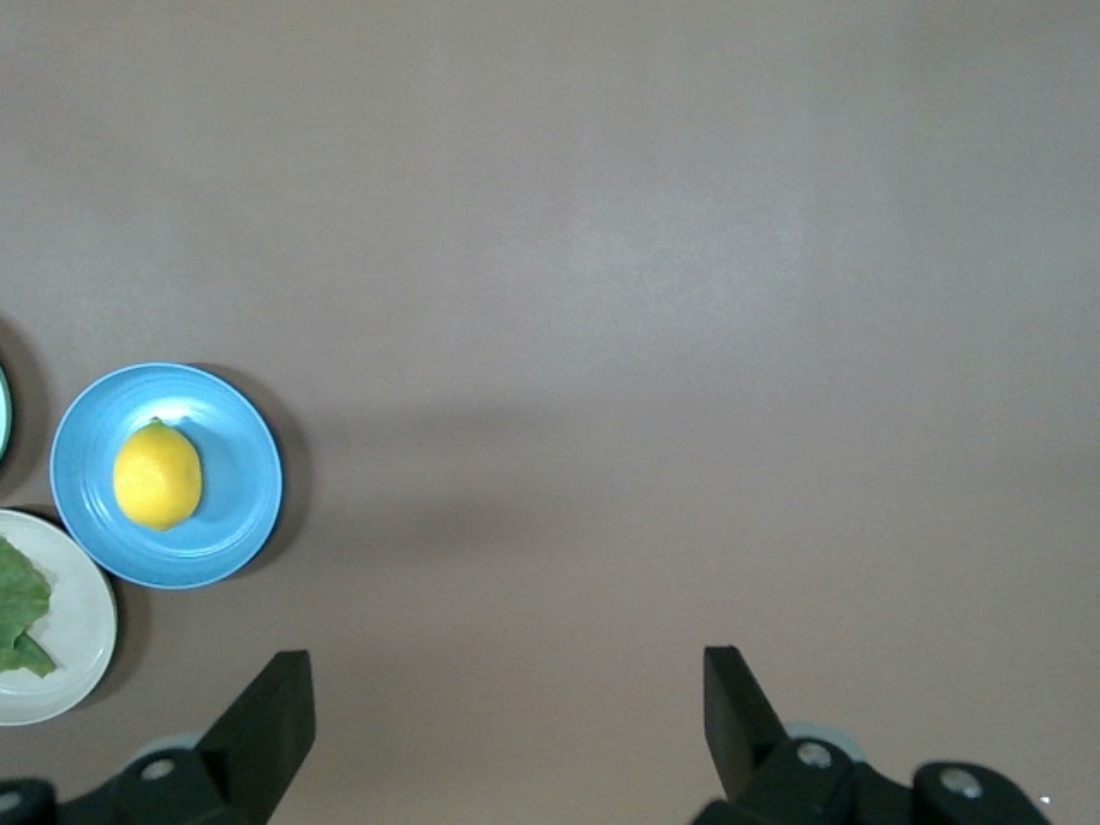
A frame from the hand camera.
Give me the width of the blue plate at x=231, y=525, please. (in inches)
=> Approximately 7.8 inches
What distance is the blue plate at x=231, y=525 from the camera at in inches?
=> Approximately 23.1 inches
What's the camera depth reading for the lemon in inches?
=> Approximately 20.9 inches
Find the distance between the pale plate at x=78, y=631 and the camera. (in inches)
=> Approximately 23.7 inches
